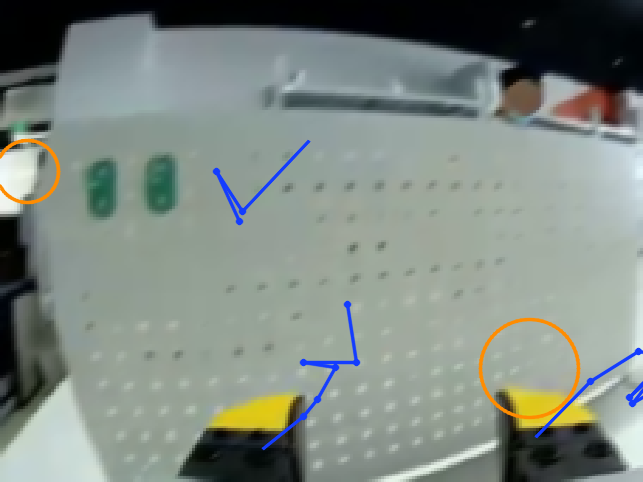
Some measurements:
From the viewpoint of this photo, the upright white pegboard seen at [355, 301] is 1.0 feet away.
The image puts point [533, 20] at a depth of 7.8 feet.
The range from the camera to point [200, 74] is 8.1 feet.
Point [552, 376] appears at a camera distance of 1.2 feet.
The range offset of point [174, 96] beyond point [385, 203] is 7.0 feet.
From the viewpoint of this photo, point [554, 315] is 1.2 feet away.
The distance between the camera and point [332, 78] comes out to 8.9 feet.
